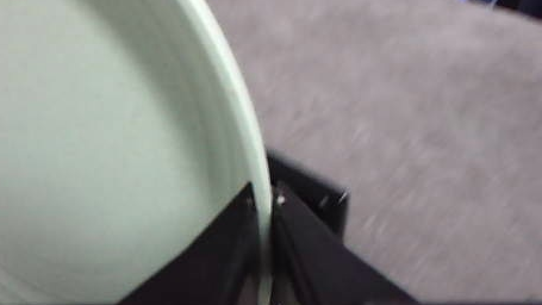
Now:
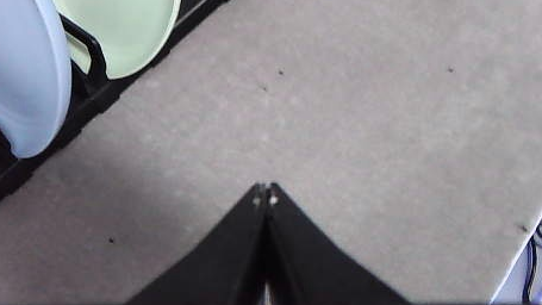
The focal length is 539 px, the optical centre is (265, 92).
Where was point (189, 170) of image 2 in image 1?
out of view
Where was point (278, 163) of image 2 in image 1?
out of view
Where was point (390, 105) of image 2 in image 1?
out of view
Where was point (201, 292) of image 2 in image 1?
on the gripper
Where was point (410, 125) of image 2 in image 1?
out of view
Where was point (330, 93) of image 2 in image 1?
out of view
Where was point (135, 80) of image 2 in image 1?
out of view
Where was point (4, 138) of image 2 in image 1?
out of view
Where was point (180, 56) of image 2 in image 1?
out of view
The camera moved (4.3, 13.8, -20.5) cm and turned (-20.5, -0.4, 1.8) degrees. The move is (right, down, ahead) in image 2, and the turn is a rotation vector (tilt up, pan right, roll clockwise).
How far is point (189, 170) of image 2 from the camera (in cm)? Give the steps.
In image 1: out of view, so can't triangulate
Estimated depth ~ 47.0 cm
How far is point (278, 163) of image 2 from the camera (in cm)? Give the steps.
In image 1: out of view, so can't triangulate
Estimated depth ~ 47.2 cm
